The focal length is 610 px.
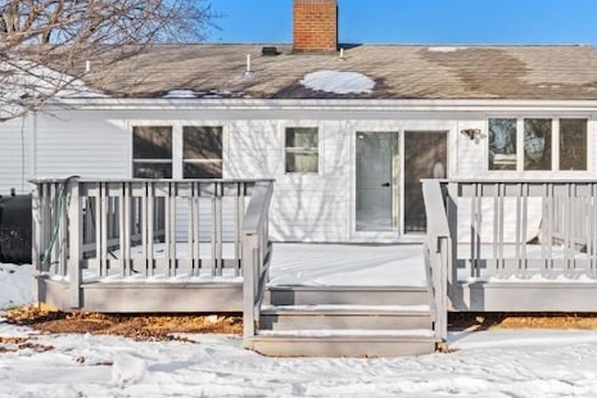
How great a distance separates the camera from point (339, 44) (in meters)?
13.4

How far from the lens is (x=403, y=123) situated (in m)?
9.81

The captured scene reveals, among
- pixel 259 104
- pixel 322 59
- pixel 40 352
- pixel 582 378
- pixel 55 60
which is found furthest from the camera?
pixel 322 59

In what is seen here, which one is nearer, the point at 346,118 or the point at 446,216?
the point at 446,216

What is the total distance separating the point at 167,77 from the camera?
11.0 meters

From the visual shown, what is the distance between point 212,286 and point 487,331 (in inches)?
104

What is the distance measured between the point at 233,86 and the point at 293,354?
6362 mm

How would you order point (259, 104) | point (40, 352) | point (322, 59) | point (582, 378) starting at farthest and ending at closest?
point (322, 59), point (259, 104), point (40, 352), point (582, 378)

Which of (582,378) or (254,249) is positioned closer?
(582,378)

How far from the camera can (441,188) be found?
5.64m

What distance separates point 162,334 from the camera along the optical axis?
562 centimetres

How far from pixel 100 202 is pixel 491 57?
8.86m

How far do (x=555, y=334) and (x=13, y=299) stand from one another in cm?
576

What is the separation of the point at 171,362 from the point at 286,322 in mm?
1094

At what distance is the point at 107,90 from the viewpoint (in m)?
10.1

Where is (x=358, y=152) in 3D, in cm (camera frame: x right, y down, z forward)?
(100, -78, 1001)

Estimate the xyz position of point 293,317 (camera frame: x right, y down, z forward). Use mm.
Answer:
(-42, 1027, 5298)

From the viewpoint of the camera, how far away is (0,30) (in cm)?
653

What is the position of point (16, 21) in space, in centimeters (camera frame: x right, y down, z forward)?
(-297, -188, 657)

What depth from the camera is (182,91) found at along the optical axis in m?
10.3

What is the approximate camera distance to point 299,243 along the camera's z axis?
31.2ft

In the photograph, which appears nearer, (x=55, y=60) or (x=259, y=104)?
(x=55, y=60)

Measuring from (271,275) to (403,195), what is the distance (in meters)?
4.21
